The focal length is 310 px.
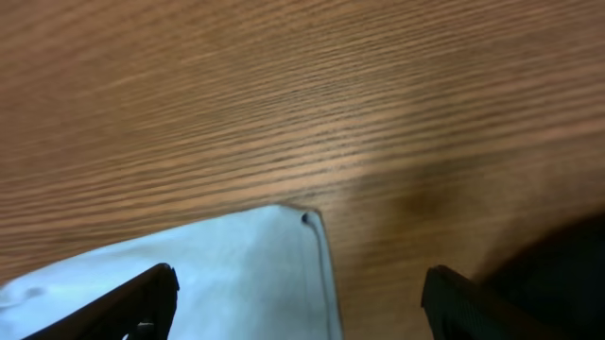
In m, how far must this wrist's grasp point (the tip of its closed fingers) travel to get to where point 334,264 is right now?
0.063

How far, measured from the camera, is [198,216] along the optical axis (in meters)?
0.169

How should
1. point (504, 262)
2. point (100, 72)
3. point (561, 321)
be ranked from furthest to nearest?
1. point (100, 72)
2. point (504, 262)
3. point (561, 321)

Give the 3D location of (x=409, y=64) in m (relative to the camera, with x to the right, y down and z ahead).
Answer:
(0.056, -0.053, 0.155)

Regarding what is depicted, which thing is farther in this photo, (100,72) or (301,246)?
(100,72)

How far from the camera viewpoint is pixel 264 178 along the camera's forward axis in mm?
164

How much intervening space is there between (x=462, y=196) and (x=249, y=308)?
0.397 feet

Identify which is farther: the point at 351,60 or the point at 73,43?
the point at 73,43

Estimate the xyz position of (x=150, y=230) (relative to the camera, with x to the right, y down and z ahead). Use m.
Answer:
(-0.085, 0.036, 0.174)

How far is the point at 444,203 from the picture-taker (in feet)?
0.481

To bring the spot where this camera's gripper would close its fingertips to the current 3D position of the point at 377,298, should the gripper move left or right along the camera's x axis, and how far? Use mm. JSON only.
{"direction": "right", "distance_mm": 38}

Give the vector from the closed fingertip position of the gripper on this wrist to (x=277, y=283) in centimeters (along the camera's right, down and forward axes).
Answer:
(-1.1, 2.5, 6.4)

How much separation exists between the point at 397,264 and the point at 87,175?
0.608 ft

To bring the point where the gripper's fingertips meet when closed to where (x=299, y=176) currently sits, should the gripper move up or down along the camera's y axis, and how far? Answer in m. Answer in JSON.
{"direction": "up", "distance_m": 0.031}

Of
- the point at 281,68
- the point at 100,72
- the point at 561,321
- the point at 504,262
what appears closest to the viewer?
the point at 561,321

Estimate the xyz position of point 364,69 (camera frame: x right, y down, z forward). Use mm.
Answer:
(33, -51, 158)

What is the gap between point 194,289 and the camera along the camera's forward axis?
0.167 m

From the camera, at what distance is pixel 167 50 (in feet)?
0.594

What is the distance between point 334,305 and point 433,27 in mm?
148

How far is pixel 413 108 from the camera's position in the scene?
153 mm

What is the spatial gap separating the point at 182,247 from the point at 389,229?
11.2 centimetres

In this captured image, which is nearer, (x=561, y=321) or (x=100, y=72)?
(x=561, y=321)

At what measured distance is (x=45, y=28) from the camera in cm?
19.9

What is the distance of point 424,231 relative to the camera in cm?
14.7

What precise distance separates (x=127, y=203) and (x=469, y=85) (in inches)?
7.71

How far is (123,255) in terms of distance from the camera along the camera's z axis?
0.577 ft

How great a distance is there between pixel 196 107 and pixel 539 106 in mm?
175
